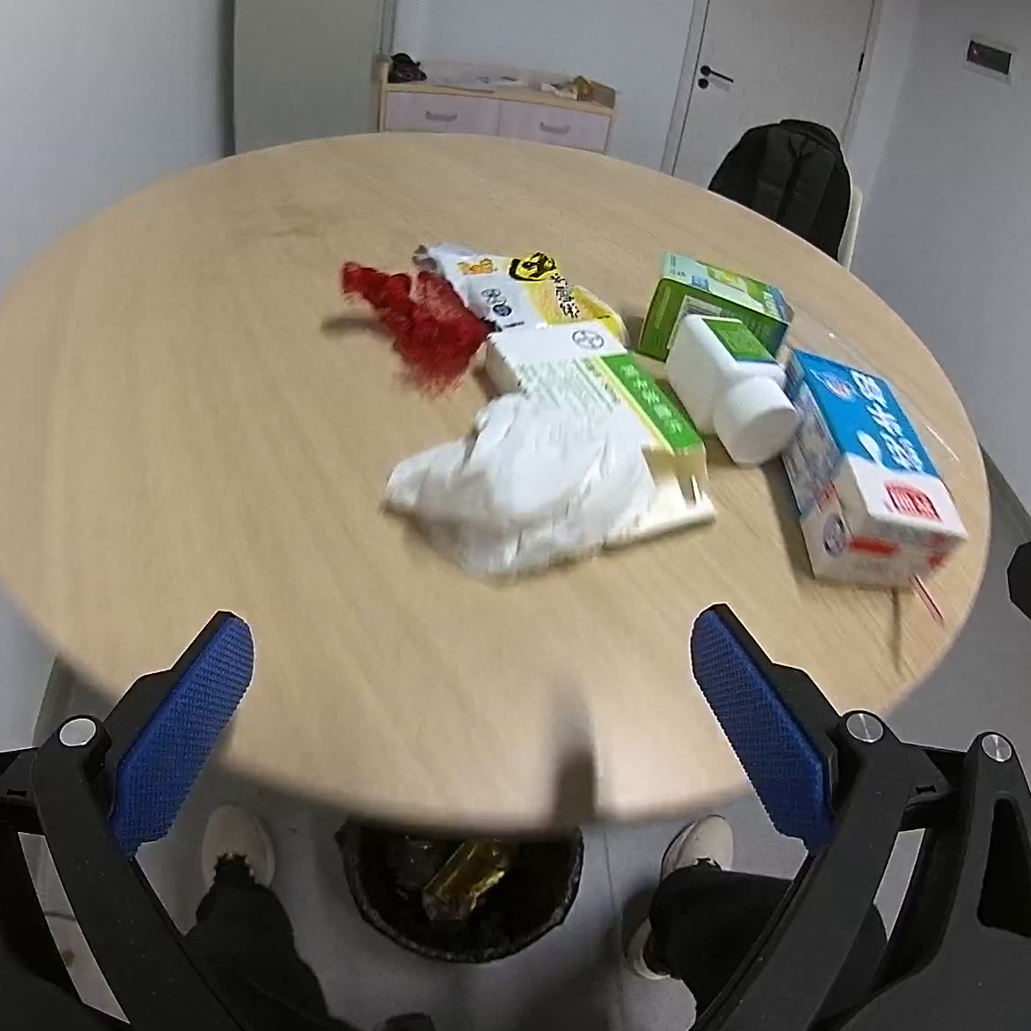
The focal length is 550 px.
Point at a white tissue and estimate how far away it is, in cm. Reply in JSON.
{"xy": [542, 484], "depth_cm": 16.6}
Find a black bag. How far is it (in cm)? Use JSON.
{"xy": [785, 170], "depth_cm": 91.4}
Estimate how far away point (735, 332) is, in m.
0.236
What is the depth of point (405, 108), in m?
1.549
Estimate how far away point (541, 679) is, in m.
0.152
